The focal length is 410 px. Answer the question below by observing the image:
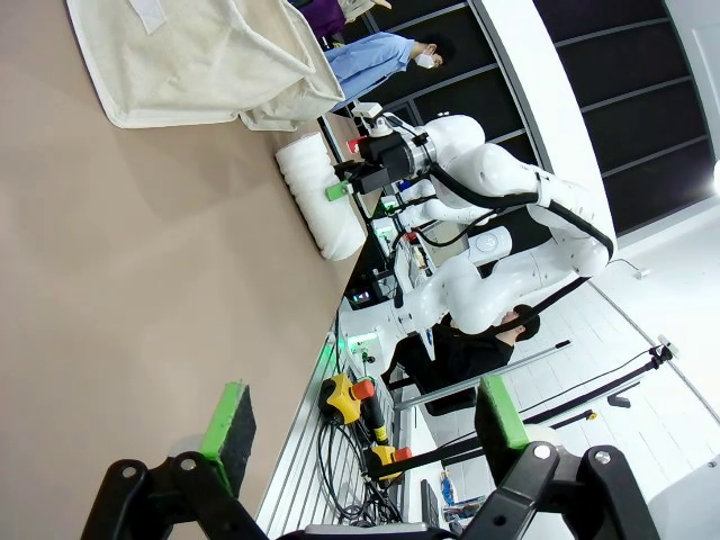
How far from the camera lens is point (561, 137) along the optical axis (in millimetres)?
3615

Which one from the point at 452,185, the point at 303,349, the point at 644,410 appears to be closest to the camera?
the point at 303,349

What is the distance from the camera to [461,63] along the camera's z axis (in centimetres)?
380.0

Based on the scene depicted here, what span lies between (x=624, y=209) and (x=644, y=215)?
27.5cm

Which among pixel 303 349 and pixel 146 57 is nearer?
pixel 146 57

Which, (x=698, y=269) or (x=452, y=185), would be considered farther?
(x=698, y=269)

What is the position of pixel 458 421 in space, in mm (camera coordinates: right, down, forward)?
(751, 1101, 2908)

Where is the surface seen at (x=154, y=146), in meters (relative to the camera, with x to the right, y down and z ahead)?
(-0.189, -0.119, 0.330)

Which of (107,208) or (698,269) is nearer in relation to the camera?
(107,208)

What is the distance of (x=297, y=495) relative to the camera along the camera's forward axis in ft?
1.897

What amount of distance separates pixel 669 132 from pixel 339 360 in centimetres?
463.8

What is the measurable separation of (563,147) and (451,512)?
3700 mm

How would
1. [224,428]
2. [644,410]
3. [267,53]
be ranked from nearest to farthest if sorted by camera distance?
[224,428]
[267,53]
[644,410]

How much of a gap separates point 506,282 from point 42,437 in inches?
35.49

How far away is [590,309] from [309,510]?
362.0 centimetres

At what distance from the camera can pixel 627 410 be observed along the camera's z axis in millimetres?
2297

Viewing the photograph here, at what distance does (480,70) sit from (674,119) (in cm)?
232.8

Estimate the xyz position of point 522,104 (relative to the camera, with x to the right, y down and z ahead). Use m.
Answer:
(1.665, -1.761, 3.688)

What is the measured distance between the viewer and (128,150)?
29.2 cm

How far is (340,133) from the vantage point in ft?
7.142

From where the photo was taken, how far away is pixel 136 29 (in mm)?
249

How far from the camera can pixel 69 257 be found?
8.10 inches

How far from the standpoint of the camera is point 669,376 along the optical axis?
2274mm
